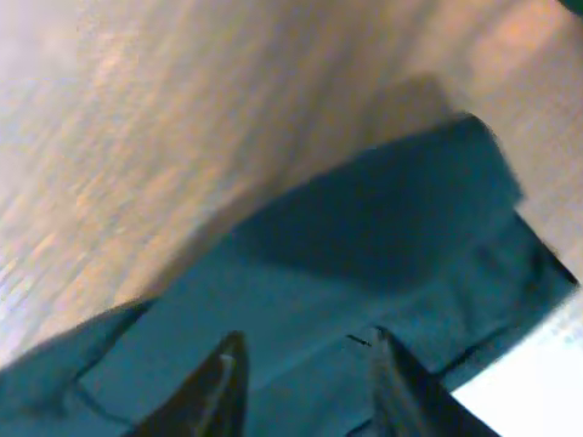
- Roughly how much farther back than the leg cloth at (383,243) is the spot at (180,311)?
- The gap is 0.026 m.
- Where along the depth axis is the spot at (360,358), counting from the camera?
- Roughly 0.158 m from the viewpoint.
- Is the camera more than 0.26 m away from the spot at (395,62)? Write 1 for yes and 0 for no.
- 0
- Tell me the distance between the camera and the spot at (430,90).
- I'd estimate 0.145 m.
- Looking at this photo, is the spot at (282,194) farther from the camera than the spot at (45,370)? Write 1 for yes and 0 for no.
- 0
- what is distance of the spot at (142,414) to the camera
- It's about 0.185 m away.
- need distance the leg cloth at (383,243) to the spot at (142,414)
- I get 0.138 m.
